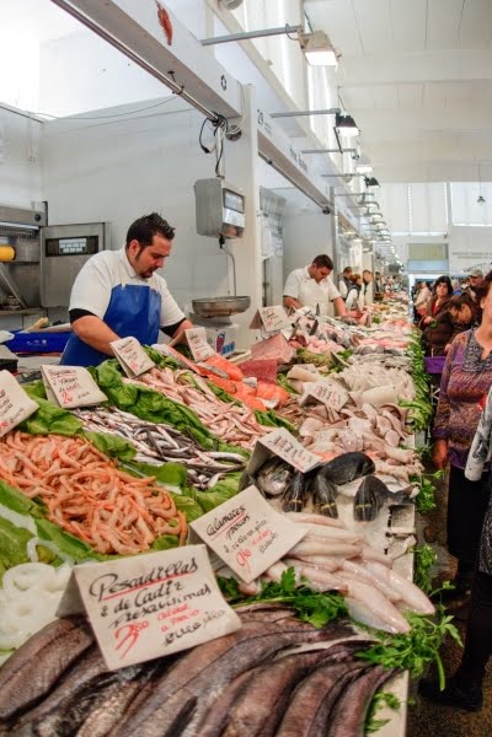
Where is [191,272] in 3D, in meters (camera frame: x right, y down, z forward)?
(-0.66, -1.16, 7.61)

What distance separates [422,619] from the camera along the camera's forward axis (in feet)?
5.86

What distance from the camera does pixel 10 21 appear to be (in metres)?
8.24

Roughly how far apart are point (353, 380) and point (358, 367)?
0.75m

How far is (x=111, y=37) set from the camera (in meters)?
4.27

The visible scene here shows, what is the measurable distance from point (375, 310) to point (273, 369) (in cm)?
1094

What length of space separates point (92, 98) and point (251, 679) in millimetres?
8920

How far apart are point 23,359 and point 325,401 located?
3.35 metres

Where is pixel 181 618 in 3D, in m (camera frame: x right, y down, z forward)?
(-0.15, 0.59, 1.49)

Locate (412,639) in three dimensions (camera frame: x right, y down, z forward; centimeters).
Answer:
(44, 72, 167)

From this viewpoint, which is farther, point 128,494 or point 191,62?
point 191,62

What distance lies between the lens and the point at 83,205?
8.15m

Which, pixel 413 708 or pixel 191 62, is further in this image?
pixel 191 62

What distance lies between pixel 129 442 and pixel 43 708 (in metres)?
1.57

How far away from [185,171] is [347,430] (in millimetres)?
5053

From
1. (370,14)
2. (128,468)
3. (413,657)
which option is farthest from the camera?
(370,14)

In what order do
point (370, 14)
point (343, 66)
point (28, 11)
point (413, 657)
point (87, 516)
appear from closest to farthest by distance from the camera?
point (413, 657) → point (87, 516) → point (28, 11) → point (370, 14) → point (343, 66)

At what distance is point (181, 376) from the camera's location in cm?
390

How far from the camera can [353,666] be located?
1.54 meters

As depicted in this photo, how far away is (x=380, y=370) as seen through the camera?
17.8 ft

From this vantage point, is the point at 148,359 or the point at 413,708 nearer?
the point at 413,708

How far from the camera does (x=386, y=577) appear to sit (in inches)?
77.7

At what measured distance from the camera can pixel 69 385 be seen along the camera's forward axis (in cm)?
307
